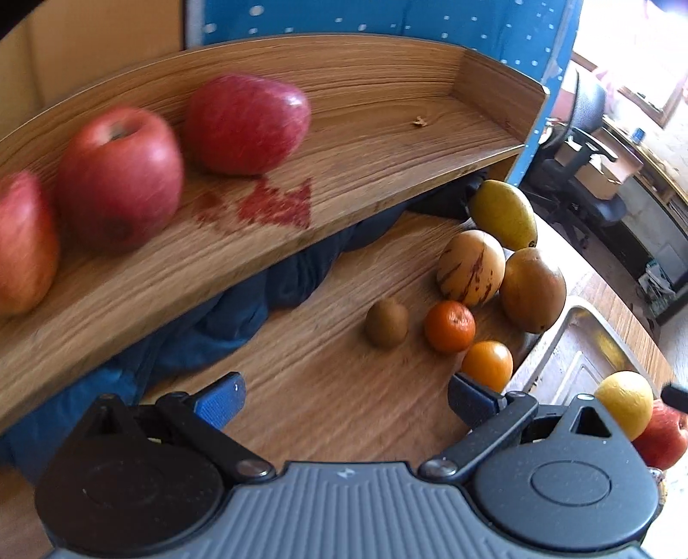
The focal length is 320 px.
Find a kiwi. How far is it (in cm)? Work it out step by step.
Position in the image: (386, 317)
Opposite edges: (377, 347), (396, 300)
Apparent size = sqrt((396 - 377)^2 + (347 - 300)^2) = 51 px
True size: about 3.1 cm
Depth = focal length * true size / apparent size = 320 * 3.1 / 51 = 19.5 cm
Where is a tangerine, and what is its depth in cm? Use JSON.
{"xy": [449, 326], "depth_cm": 18.4}
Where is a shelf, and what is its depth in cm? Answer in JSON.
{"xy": [387, 142], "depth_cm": 21.1}
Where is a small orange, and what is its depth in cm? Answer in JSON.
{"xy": [488, 366], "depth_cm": 16.9}
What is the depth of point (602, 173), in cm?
98.1
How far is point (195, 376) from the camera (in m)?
0.167
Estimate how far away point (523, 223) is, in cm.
23.2
